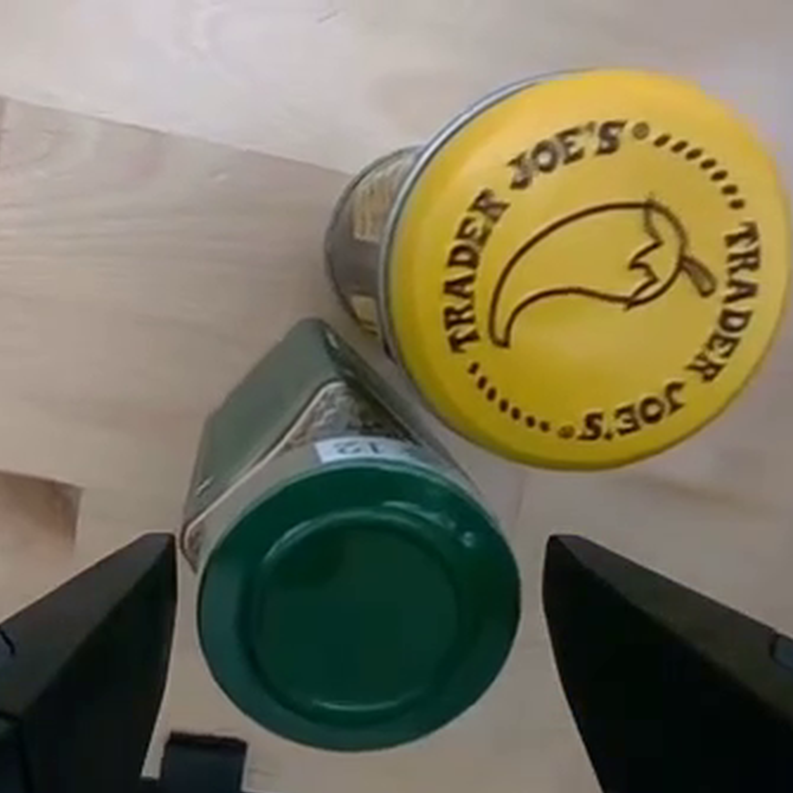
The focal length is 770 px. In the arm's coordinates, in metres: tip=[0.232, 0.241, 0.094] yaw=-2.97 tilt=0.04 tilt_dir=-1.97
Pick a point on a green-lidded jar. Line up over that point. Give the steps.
Green-lidded jar: at (358, 602)
Where the gripper would land: (359, 560)
Error right in the image: about 0.000 m
Error up in the image: about -0.001 m
Image right, in the arm's axes = (cos(yaw), sin(yaw)) = (cos(-2.97), sin(-2.97)) = (-0.985, -0.171)
Image up, in the arm's axes = (-sin(yaw), cos(yaw)) = (0.171, -0.985)
Move = error right * image right + error up * image up = 0.000 * (-0.985, -0.171) + (-0.001) * (0.171, -0.985) = (0.000, 0.001) m
Goal = tip + move = (0.232, 0.241) + (0.000, 0.001) = (0.232, 0.242) m
Length of the move = sqrt(0.000^2 + 0.001^2) = 0.001 m
Lined up to begin with (within 0.02 m)? 0.001 < 0.02, so yes
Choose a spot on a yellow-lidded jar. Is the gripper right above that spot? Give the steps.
Yellow-lidded jar: at (585, 261)
Where the gripper would land: (359, 560)
Error right in the image: about 0.025 m
Error up in the image: about 0.042 m
Image right, in the arm's axes = (cos(yaw), sin(yaw)) = (cos(-2.97), sin(-2.97)) = (-0.985, -0.171)
Image up, in the arm's axes = (-sin(yaw), cos(yaw)) = (0.171, -0.985)
Move = error right * image right + error up * image up = 0.025 * (-0.985, -0.171) + 0.042 * (0.171, -0.985) = (-0.017, -0.046) m
Goal = tip + move = (0.232, 0.241) + (-0.017, -0.046) = (0.215, 0.195) m
Length of the move = sqrt((-0.017)^2 + (-0.046)^2) = 0.049 m
Lined up (within 0.02 m)? 0.049 >= 0.02, so no
